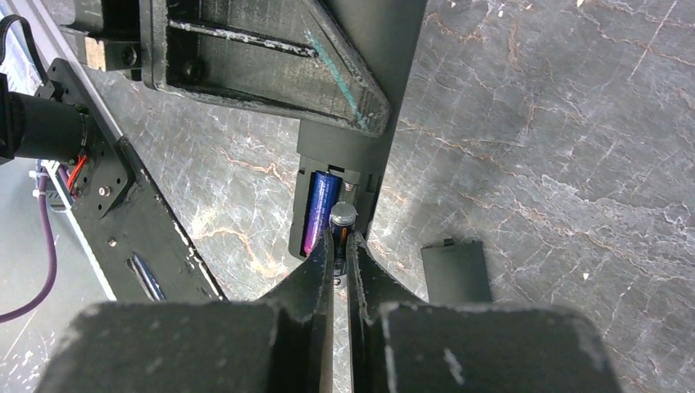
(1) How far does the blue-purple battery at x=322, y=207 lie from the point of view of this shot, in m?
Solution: 0.158 meters
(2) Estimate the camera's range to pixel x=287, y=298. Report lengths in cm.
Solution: 7.9 centimeters
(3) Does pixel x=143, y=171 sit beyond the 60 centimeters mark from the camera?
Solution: nope
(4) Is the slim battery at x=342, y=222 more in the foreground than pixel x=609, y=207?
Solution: yep
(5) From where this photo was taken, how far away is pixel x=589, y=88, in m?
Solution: 0.200 meters
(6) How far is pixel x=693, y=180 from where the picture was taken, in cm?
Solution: 18.1 centimeters
